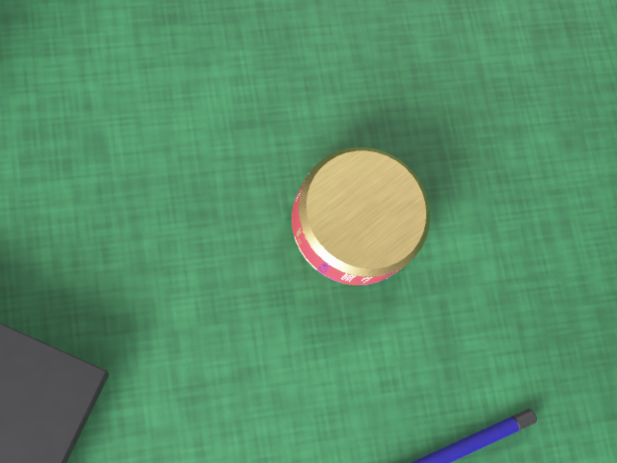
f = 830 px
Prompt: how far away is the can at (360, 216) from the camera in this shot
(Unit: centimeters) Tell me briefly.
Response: Approximately 51.7cm.

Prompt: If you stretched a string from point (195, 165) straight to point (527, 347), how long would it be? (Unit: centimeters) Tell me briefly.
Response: I get 25.0cm.

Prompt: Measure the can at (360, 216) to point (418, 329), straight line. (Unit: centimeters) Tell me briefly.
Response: Best guess: 8.7cm.

